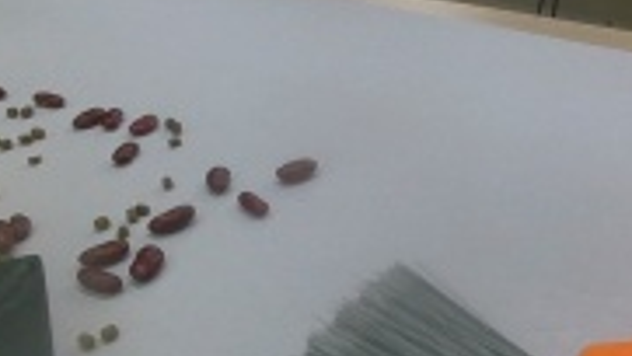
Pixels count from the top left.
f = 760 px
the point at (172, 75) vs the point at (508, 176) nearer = point at (508, 176)
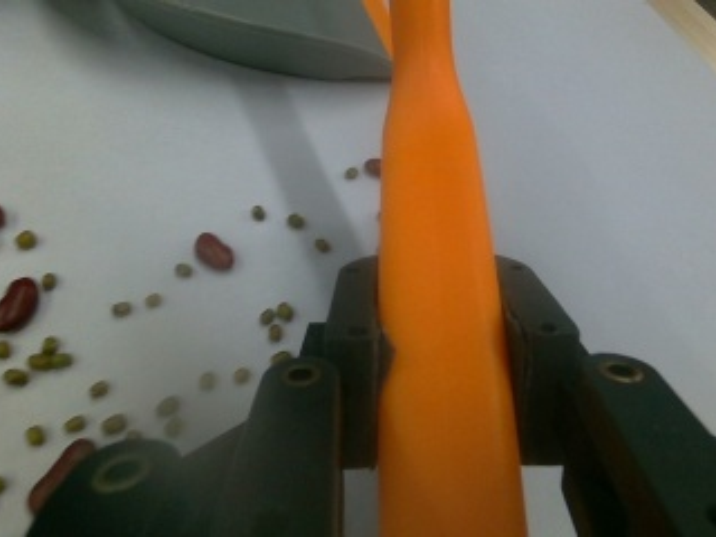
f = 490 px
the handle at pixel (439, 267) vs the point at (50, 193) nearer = handle at pixel (439, 267)
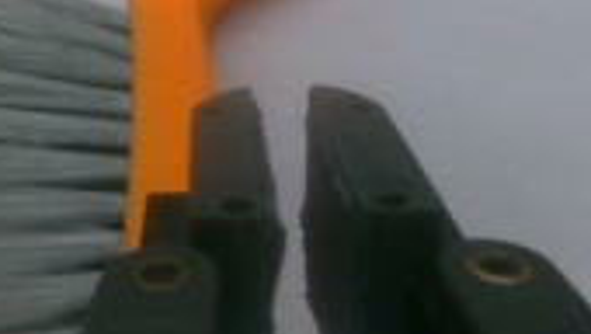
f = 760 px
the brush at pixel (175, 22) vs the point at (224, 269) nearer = point at (224, 269)
